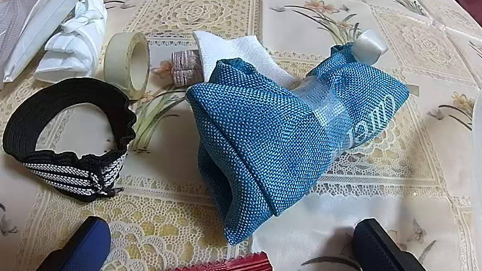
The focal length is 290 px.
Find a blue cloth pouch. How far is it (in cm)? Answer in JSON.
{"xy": [267, 140], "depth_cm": 9.3}
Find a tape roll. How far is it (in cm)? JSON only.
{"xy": [127, 52], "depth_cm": 12.8}
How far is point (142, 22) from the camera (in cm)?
20.6
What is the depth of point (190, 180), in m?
0.124
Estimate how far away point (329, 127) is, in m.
0.098
